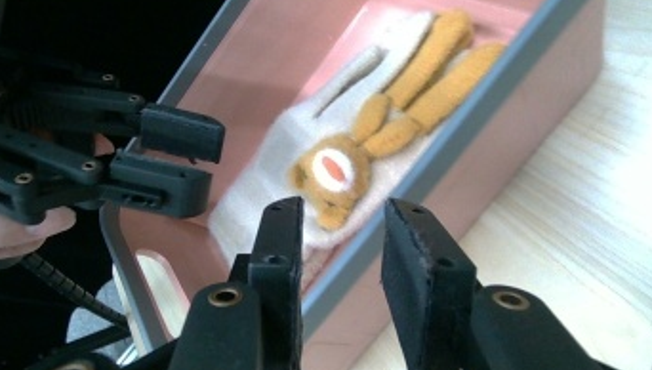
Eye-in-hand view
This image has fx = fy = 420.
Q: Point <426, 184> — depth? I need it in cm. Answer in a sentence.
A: The z-distance from the camera to point <426, 184> is 15.2 cm.
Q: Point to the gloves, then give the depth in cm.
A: <395, 86>, 24.0 cm
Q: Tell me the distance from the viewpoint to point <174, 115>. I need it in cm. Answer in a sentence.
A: Looking through the camera, point <174, 115> is about 20.0 cm away.
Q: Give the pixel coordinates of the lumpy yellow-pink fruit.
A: I don't see the lumpy yellow-pink fruit anywhere in the frame.
